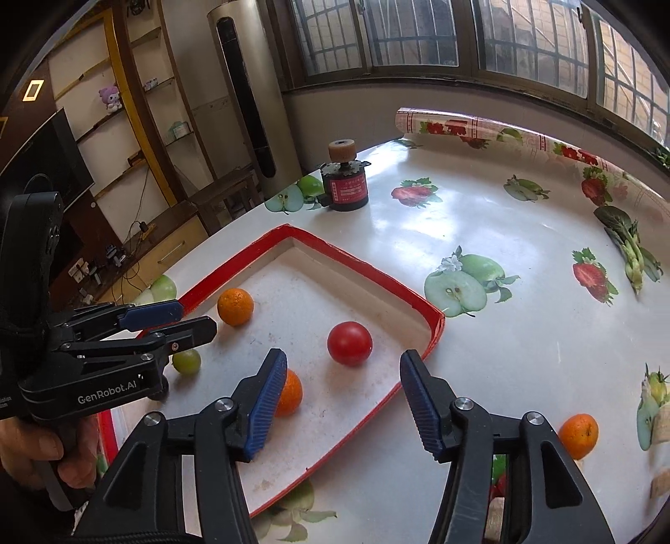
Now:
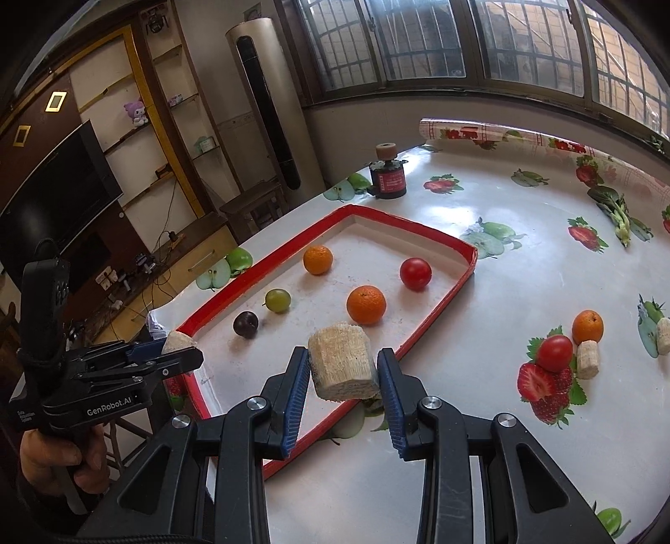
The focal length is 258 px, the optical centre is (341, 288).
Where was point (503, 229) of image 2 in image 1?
[490, 266]
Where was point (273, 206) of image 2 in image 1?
[245, 196]
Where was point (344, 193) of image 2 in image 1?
[290, 203]
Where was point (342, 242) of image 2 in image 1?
[273, 278]
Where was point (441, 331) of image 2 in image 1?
[375, 434]
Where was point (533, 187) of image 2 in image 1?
[530, 201]
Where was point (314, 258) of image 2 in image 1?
[228, 308]
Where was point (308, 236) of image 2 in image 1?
[231, 269]
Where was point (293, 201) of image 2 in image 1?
[267, 189]
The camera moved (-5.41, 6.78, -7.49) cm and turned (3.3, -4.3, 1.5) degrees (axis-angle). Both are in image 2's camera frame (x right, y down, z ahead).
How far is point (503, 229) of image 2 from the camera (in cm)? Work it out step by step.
Same point in image 1: (490, 266)
Lens distortion: too large to triangulate
Depth ~ 29.6 cm
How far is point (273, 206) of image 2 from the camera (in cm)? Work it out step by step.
Same point in image 1: (245, 196)
Lens distortion: too large to triangulate
Depth ~ 176.8 cm
